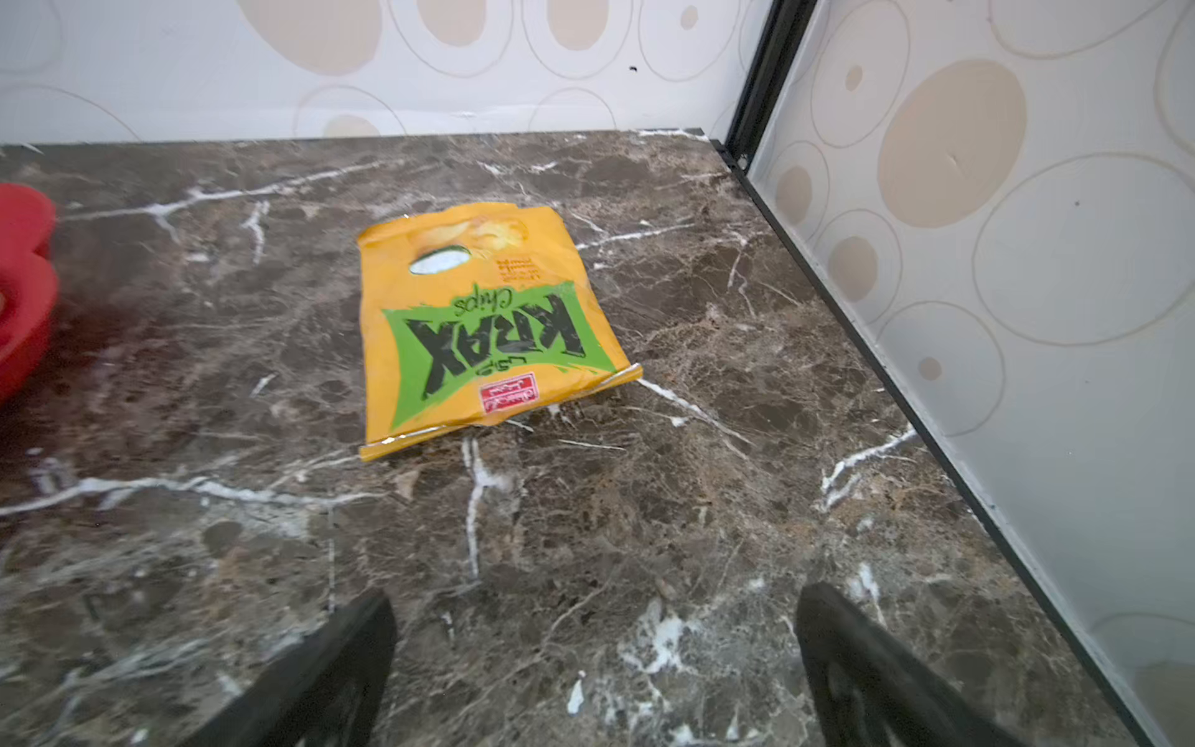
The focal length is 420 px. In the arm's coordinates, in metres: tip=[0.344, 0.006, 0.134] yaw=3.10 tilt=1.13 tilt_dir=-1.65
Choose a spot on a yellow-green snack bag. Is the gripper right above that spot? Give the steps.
Yellow-green snack bag: pixel (484, 324)
Going straight down, the gripper lands at: (573, 666)
Offset right in the picture ≈ -0.065 m
Offset up in the picture ≈ 0.165 m
Picture right, in the arm's axes = (cos(yaw), sin(yaw)) = (cos(3.10), sin(3.10)) = (-0.999, 0.042)
Picture up, in the arm's axes = (-sin(yaw), cos(yaw)) = (-0.042, -0.999)
Move = offset right × picture right + offset up × picture up = -0.065 × (-0.999, 0.042) + 0.165 × (-0.042, -0.999) = (0.058, -0.168) m
Target = tip + move = (0.344, 0.006) + (0.058, -0.168) = (0.402, -0.162) m
Distance to move = √(0.058² + (-0.168)²) = 0.178 m
Lined up (within 0.02 m)? 0.178 ≥ 0.02, so no
